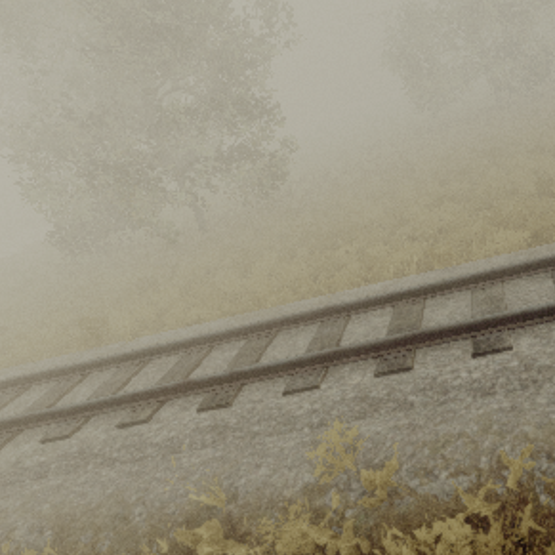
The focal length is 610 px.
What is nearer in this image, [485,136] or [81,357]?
[81,357]

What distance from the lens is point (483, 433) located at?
5.06 metres

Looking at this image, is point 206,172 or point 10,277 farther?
point 10,277

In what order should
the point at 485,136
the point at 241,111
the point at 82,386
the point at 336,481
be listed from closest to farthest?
the point at 336,481 → the point at 82,386 → the point at 241,111 → the point at 485,136

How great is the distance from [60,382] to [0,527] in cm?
345

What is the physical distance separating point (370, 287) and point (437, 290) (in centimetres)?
212

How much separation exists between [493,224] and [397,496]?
7861 mm

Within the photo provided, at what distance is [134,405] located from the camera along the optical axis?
8.06m

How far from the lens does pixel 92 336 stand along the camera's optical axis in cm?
1226

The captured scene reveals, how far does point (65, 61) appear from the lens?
32653mm

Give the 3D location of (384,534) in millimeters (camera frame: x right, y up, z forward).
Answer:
(884, -2123, 4832)

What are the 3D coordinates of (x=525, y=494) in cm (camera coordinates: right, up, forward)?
(196, -173, 447)

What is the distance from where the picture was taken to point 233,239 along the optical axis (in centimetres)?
1923

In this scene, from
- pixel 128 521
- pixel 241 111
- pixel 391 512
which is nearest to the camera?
pixel 391 512

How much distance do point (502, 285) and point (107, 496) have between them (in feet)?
17.0

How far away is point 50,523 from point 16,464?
5.23ft

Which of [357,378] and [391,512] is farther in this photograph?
[357,378]

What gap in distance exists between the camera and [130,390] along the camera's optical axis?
8874 millimetres

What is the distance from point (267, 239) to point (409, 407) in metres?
12.5

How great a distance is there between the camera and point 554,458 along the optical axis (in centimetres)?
455

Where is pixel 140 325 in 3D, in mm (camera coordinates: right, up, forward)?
(-2756, -1051, 13678)

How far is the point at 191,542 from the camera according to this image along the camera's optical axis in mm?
5383

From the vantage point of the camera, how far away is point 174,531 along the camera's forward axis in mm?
5741
